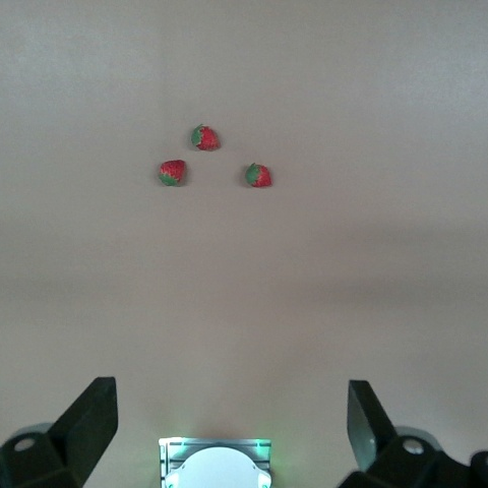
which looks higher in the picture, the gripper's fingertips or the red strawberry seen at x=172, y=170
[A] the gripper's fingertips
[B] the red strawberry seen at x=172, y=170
B
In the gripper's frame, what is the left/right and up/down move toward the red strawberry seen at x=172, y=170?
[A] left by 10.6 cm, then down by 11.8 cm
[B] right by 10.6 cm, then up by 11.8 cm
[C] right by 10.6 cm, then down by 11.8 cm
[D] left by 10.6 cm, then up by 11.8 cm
D
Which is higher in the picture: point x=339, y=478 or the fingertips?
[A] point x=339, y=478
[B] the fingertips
B
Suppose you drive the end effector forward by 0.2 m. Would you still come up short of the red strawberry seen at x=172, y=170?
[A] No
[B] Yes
B
